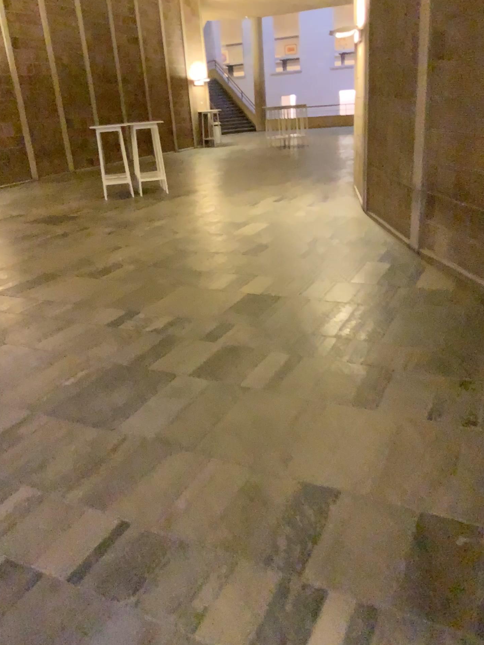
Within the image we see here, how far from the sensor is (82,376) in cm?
312

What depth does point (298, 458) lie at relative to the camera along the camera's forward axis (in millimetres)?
2294

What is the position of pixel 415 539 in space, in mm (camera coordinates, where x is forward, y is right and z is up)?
(1833, 586, -735)

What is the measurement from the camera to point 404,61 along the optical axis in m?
4.85

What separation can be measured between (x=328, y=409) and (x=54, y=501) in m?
1.31

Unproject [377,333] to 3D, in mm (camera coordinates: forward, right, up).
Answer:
(3435, 861, -70)

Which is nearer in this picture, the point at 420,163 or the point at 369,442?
the point at 369,442

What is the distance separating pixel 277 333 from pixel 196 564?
192 centimetres

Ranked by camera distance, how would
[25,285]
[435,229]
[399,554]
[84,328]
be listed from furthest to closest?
[25,285] → [435,229] → [84,328] → [399,554]

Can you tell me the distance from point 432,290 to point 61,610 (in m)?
3.32

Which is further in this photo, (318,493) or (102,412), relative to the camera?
(102,412)

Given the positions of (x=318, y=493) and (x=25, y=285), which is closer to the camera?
(x=318, y=493)

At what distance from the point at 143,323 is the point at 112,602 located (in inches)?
92.2

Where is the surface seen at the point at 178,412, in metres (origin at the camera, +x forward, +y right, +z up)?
(2.70, -0.32, -0.45)

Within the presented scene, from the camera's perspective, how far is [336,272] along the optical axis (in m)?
4.57

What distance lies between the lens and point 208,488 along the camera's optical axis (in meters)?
2.15

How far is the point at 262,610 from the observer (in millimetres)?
1614

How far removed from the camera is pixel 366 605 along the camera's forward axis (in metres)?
1.60

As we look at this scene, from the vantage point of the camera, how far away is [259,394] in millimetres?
2817

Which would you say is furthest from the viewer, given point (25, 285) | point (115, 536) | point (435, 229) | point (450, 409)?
point (25, 285)

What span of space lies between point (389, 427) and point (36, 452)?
161cm

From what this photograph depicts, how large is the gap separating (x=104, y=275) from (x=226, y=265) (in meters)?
1.12

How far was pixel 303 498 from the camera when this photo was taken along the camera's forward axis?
6.74ft
